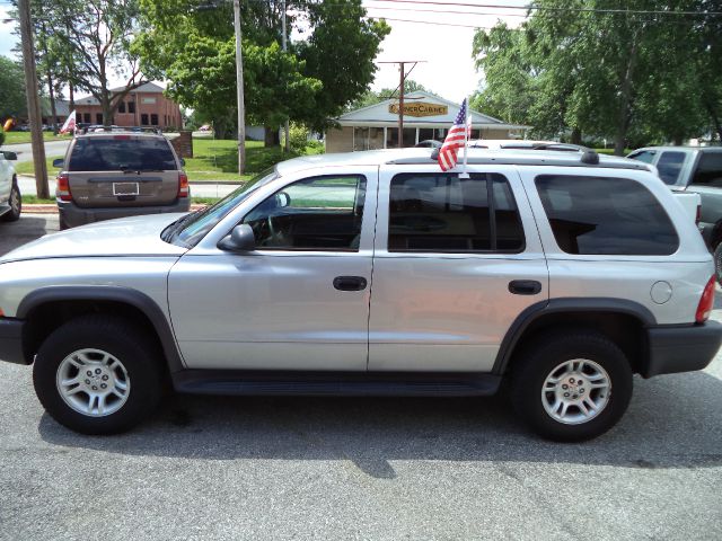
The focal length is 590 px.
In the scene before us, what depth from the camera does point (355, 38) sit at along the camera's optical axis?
3322 centimetres

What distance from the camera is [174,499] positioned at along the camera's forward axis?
3.02 m

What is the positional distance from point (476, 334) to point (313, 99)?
27087mm

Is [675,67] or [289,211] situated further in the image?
[675,67]

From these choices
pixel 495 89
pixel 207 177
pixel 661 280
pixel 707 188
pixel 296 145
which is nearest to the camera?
pixel 661 280

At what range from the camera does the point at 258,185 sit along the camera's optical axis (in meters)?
3.83

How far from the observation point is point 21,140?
5194 centimetres

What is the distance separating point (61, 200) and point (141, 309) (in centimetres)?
562

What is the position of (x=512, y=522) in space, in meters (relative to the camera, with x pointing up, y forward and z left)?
(-1.26, 2.92, -0.76)

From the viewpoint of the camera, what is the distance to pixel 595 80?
26828 millimetres

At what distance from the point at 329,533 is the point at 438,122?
37.3 meters

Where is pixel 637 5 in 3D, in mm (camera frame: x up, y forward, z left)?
(10732, 23641, -11188)

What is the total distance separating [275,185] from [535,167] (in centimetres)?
163

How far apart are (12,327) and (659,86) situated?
28271 millimetres

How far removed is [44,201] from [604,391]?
13717mm

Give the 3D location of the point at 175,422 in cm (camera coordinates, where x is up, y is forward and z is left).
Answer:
(-100, 386, 123)

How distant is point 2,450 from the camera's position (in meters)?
3.44

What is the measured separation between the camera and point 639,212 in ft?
12.0

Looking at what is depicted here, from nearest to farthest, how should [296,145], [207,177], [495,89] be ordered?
[207,177] < [296,145] < [495,89]

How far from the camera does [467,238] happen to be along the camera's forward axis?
3588 mm

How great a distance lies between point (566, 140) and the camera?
1994 inches

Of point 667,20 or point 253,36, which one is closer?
point 667,20

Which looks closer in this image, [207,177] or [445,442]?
[445,442]
